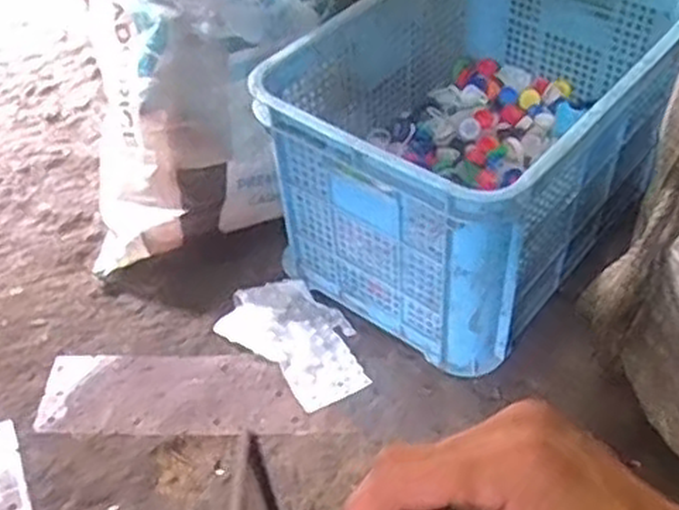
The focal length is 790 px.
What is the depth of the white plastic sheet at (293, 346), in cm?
101.3
